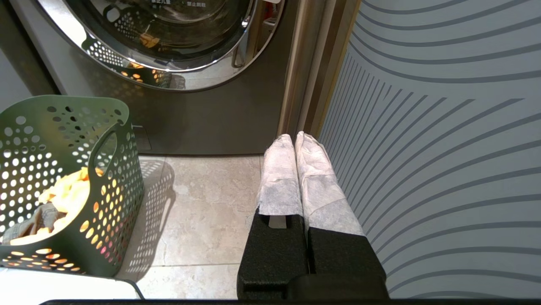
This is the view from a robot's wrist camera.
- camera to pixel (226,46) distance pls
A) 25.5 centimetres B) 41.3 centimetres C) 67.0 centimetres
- C
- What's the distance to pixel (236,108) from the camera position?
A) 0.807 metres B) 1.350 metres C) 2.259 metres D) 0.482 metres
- A
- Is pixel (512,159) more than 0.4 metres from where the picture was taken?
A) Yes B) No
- B
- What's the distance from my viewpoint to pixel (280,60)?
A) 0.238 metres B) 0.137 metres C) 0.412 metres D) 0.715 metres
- D
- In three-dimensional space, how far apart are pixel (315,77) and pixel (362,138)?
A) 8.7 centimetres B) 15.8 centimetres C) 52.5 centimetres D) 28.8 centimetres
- A
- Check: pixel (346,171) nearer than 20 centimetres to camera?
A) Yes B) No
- B
